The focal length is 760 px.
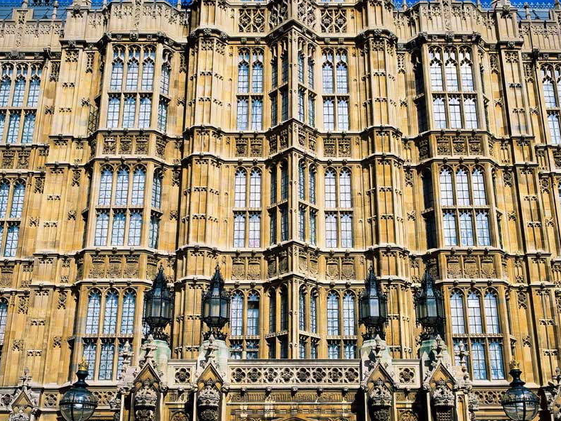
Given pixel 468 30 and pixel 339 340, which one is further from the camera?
pixel 468 30

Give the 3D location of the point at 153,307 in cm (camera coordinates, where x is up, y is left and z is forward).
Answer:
(-346, 454, 2747)

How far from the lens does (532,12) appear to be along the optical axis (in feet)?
151

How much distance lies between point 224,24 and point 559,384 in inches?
913

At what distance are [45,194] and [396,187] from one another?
53.7ft

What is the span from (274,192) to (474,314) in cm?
1051

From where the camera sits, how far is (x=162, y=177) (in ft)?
119

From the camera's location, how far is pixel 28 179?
121 feet

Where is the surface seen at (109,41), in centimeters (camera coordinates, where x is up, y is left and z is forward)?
(848, 860, 3825)

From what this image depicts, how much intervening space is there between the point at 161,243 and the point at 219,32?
11123 mm

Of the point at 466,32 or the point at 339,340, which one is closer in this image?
the point at 339,340

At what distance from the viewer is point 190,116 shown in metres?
36.8

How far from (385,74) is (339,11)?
15.1 feet

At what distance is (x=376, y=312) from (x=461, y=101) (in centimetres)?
1462

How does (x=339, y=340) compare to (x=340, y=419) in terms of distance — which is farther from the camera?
(x=339, y=340)

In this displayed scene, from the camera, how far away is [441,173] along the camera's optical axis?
36.0 metres

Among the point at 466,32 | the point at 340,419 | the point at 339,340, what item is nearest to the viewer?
the point at 340,419

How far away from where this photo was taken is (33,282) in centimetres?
3396

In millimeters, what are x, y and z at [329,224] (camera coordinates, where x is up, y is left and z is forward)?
(-653, -2275, 35110)

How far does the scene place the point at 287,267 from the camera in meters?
32.9

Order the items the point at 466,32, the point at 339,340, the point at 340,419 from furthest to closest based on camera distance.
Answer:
the point at 466,32 → the point at 339,340 → the point at 340,419

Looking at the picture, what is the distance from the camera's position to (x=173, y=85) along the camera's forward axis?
125ft

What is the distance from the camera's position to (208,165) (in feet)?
116
